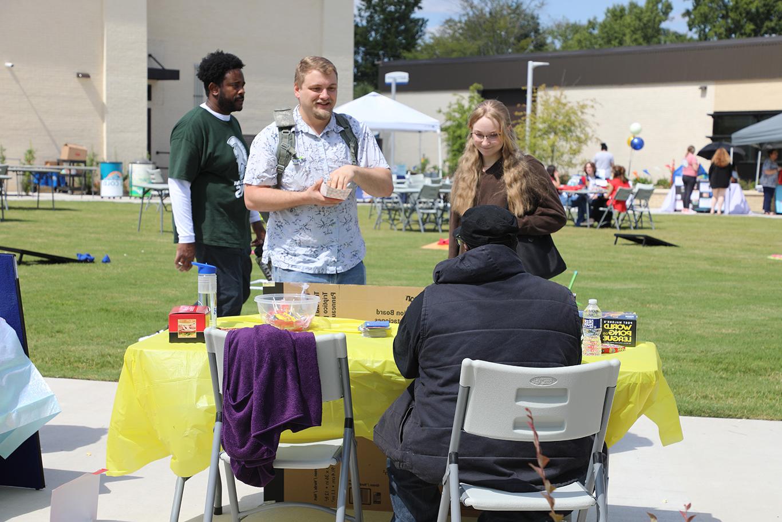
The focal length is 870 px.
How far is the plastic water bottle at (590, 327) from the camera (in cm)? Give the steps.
Edge pixels: (592, 299), (591, 355)
Physical size ≈ 23.1 cm
Size in the image = √((592 − 591)² + (355 − 299)²) = 56 px
Depth = focal length × physical size ÷ size in the image = 870 × 23.1 ÷ 56 = 358.9 cm
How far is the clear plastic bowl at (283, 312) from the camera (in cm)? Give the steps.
Edge pixels: (254, 300), (319, 300)
Physical size ≈ 26.3 cm
Size in the image = 319 − 254 = 65 px
Depth = focal length × physical size ÷ size in the image = 870 × 26.3 ÷ 65 = 352.0 cm
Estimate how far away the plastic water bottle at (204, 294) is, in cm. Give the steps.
Edge pixels: (205, 263), (210, 326)
Physical size ≈ 27.2 cm
Size in the image = √((210 − 205)² + (326 − 263)²) = 63 px
Depth = focal length × physical size ÷ size in the image = 870 × 27.2 ÷ 63 = 375.6 cm
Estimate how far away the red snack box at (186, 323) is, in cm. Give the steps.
Edge pixels: (168, 321), (208, 321)
Physical size ≈ 16.2 cm
Size in the image = 208 − 168 = 40 px
Depth = focal length × physical size ÷ size in the image = 870 × 16.2 ÷ 40 = 352.4 cm
